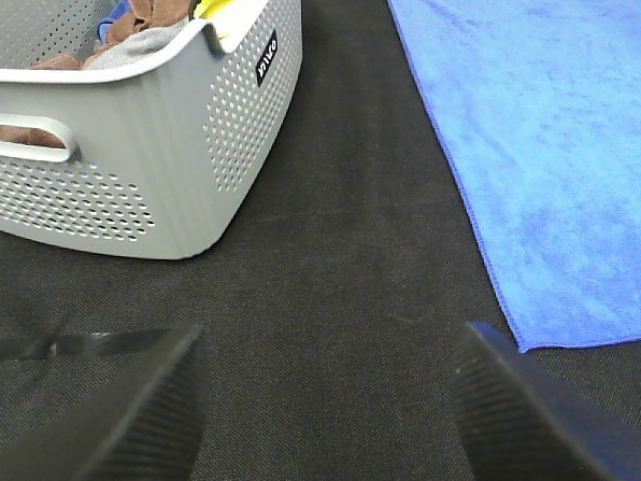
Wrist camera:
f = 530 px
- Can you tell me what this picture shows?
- It shows a grey plastic basket of cloths and a blue cloth spread out on a black fabric surface.
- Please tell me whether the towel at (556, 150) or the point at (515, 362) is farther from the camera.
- Between the point at (515, 362) and the towel at (556, 150), the one that lies farther from the camera is the towel at (556, 150).
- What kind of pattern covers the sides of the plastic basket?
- Its sides are covered in rows of small dots that look like little holes.
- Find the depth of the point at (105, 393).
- The point at (105, 393) sits 8.8cm from the camera.
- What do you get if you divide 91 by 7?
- Dividing 91 by 7 gives 13.
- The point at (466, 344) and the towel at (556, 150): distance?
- The actual distance between the point at (466, 344) and the towel at (556, 150) is close to 45.8cm.
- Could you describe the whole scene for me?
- A light grey plastic basket holding brown, grey, yellow and blue cloths sits at the upper left on a black fabric surface. A bright blue cloth lies flat on the right. Dark, blurry shapes, probably parts of the gripper, show along the bottom edge.
